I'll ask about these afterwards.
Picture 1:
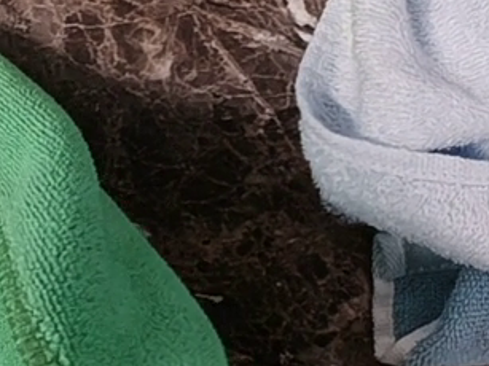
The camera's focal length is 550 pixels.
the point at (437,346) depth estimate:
0.138 m.
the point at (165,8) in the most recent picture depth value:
0.170 m.
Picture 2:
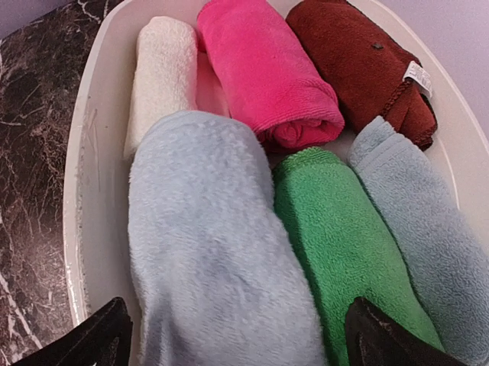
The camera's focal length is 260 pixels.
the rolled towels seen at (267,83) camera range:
0.153 m.
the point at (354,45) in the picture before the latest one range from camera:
0.149 m.
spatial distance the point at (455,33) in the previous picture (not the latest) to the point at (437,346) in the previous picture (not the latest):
0.086 m.
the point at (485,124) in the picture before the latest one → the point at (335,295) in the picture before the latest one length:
0.067 m.
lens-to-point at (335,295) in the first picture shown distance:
0.160 m.
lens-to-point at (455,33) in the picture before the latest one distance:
0.136 m.
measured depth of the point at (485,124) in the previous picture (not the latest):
0.131 m.
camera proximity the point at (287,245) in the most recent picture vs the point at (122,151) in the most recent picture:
The point at (287,245) in the most recent picture.
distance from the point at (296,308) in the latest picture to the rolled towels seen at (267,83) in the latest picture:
0.126 m.
